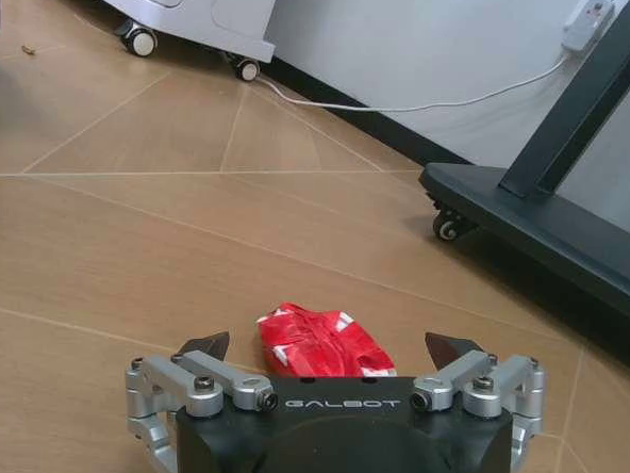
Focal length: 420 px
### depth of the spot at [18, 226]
~25.9 centimetres

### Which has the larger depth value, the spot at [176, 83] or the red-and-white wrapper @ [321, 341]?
The spot at [176, 83]

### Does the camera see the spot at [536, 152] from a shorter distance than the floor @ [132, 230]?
No

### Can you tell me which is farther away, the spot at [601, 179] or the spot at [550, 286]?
The spot at [601, 179]

